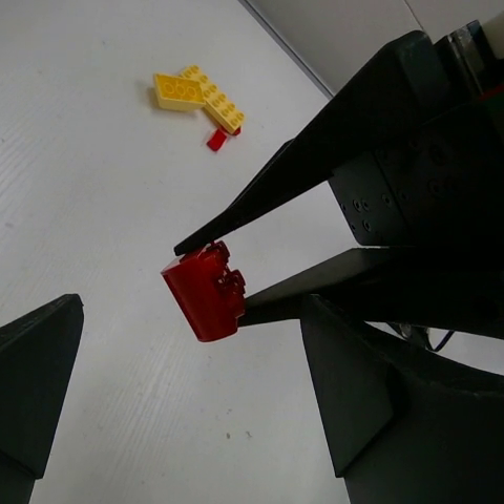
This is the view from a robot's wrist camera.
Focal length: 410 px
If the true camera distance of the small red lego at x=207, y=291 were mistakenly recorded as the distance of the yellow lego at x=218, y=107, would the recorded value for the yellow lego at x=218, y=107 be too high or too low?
too low
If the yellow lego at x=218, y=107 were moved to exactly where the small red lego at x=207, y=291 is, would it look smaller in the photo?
no
